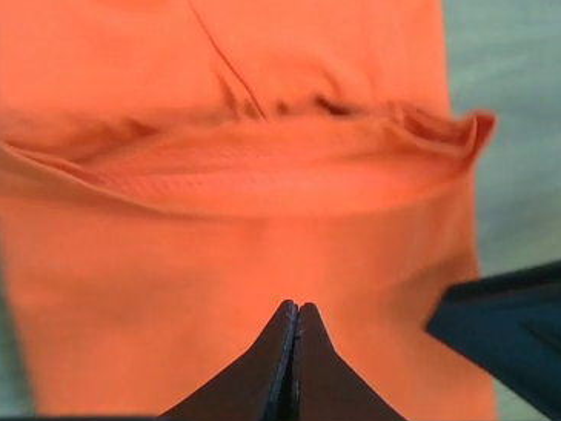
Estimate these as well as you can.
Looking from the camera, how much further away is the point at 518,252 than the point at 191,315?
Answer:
about 124 mm
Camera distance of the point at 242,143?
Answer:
about 234 mm
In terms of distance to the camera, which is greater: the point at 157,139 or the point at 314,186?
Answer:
the point at 314,186
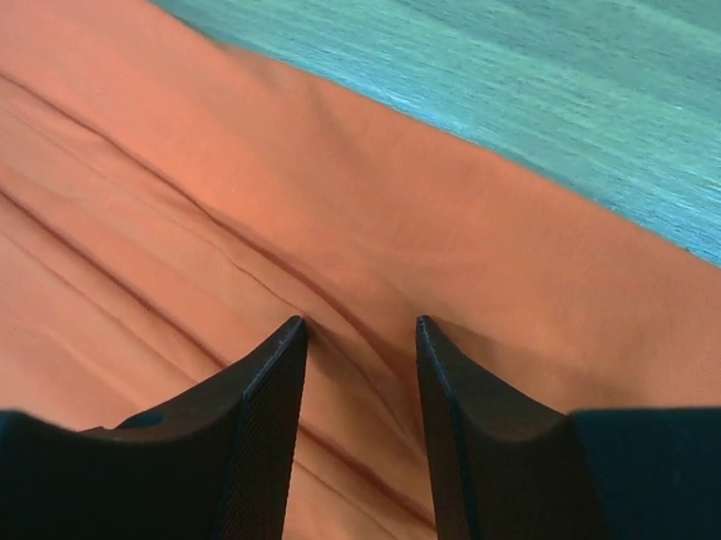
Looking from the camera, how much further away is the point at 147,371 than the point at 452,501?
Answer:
about 105 mm
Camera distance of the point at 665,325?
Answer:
about 121 mm
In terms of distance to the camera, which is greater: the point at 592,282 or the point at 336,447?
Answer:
the point at 336,447
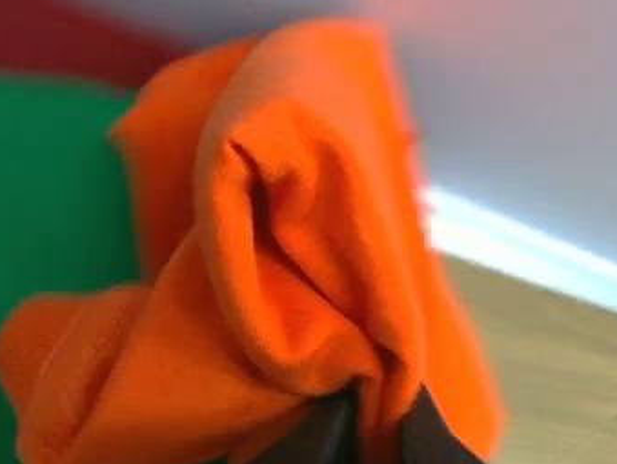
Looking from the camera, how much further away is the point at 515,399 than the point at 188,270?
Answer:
about 250 mm
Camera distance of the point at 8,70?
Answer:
about 272 mm
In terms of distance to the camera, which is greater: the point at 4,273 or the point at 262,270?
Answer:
the point at 4,273
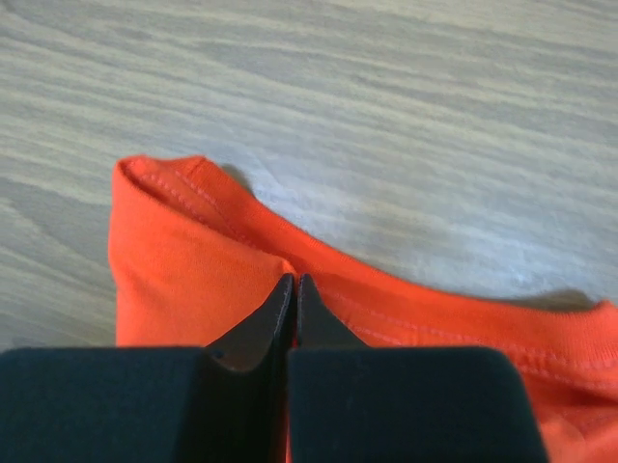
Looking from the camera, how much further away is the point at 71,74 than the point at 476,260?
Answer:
about 30 mm
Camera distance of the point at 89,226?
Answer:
about 184 mm
